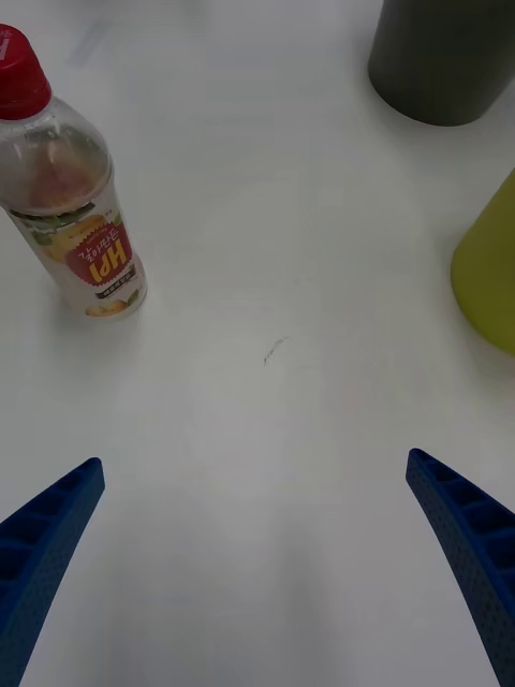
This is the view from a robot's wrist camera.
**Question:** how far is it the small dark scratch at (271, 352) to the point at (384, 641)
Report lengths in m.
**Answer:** 0.225 metres.

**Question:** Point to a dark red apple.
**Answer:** Not in frame.

